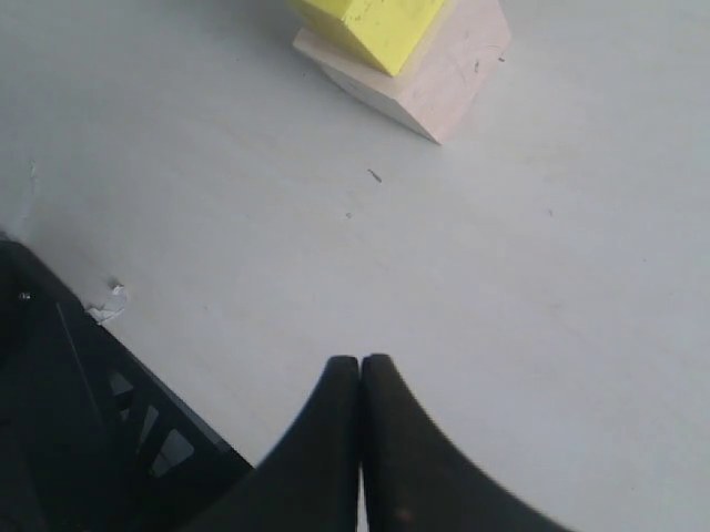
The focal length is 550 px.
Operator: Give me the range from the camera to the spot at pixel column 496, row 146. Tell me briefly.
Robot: I'd estimate 0.336 m.
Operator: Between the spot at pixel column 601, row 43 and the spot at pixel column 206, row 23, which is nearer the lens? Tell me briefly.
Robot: The spot at pixel column 601, row 43, it seems.
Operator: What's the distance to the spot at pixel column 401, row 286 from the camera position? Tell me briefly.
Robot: It's roughly 0.351 m from the lens.
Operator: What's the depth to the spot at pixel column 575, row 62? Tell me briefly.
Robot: 0.322 m.
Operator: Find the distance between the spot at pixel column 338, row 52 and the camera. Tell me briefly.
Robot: It's 0.300 m away.
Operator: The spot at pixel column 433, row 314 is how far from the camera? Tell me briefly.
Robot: About 0.339 m.
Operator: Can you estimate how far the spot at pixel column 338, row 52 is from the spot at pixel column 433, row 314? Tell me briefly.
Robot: Just about 0.164 m.
